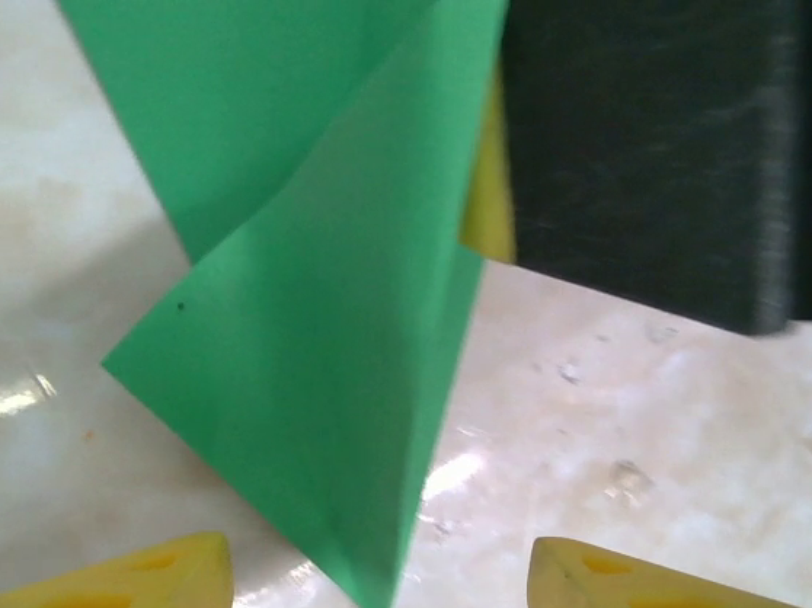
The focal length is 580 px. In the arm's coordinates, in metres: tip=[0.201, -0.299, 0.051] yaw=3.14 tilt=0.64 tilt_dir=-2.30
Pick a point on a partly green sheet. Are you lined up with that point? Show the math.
Partly green sheet: at (301, 134)
Where the gripper would land if lowered vertically: (310, 511)
Gap right in the image: about -0.001 m
Gap up in the image: about 0.084 m
Image right, in the arm's axes = (cos(yaw), sin(yaw)) = (cos(3.14), sin(3.14)) = (-1.000, 0.002)
Image up, in the arm's axes = (-sin(yaw), cos(yaw)) = (-0.002, -1.000)
Move = gap right * image right + gap up * image up = -0.001 * (-1.000, 0.002) + 0.084 * (-0.002, -1.000) = (0.001, -0.084) m
Target = tip + move = (0.201, -0.299) + (0.001, -0.084) = (0.202, -0.383) m
Length of the move = sqrt(0.001^2 + (-0.084)^2) = 0.084 m
Lined up (within 0.02 m)? 0.084 >= 0.02, so no
